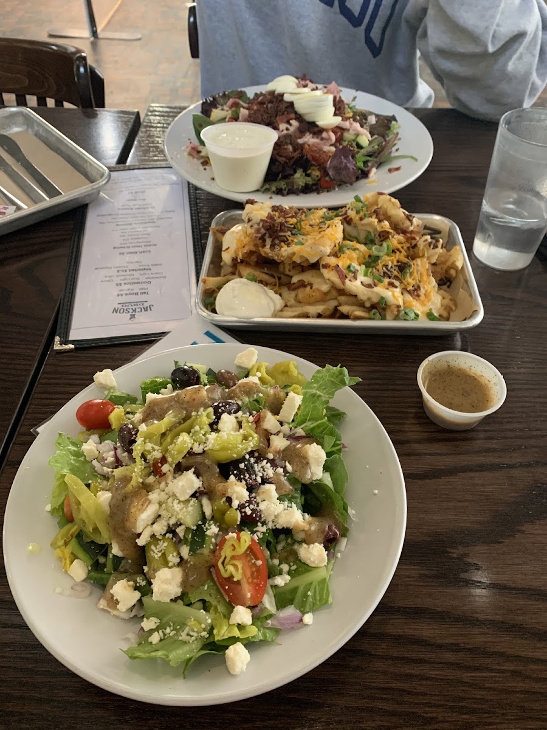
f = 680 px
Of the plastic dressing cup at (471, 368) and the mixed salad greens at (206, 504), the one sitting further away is the plastic dressing cup.
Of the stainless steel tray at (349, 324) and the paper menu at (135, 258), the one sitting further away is the paper menu.
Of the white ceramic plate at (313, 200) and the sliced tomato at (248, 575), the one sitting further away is the white ceramic plate.
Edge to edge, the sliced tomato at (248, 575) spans 3.0cm.
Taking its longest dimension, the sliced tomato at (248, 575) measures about 4.2cm.
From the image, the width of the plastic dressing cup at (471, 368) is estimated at 6.6cm.
